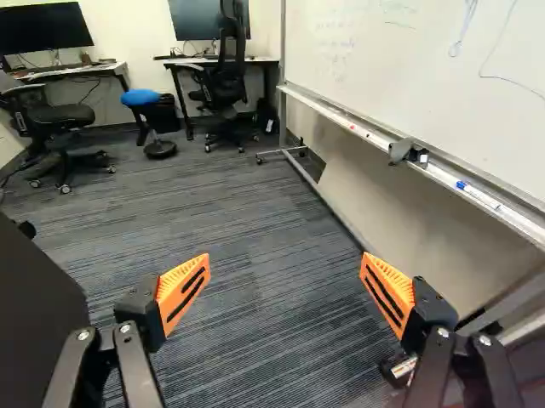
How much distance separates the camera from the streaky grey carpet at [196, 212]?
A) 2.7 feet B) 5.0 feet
B
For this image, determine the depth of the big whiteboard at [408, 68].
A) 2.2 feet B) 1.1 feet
A
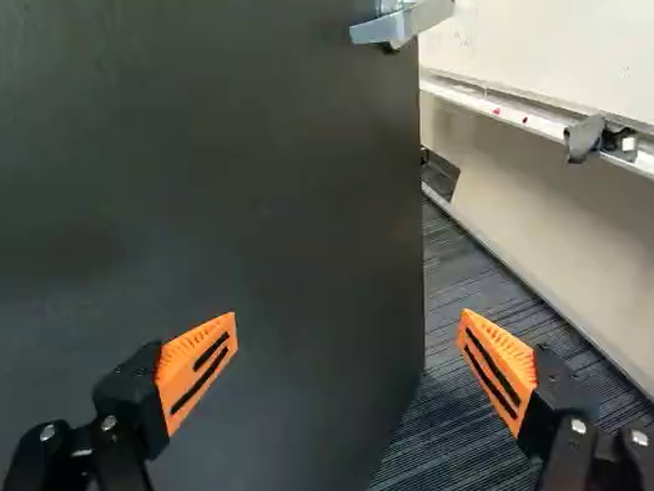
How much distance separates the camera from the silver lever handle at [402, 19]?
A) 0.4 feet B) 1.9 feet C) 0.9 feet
C
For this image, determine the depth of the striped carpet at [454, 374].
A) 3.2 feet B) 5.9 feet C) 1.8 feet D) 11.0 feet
A
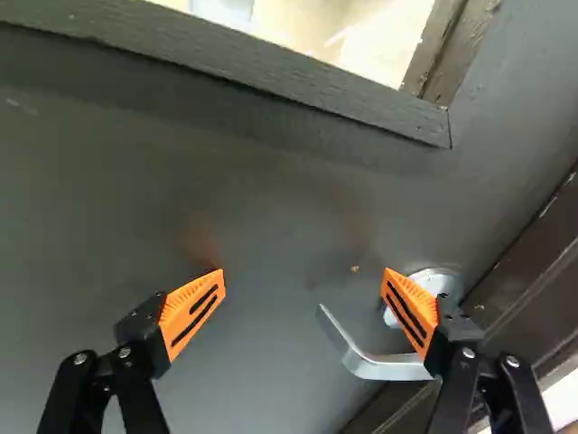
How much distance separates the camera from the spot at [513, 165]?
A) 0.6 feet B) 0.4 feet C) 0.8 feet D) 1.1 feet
A
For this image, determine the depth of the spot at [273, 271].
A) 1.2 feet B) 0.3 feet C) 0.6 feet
C
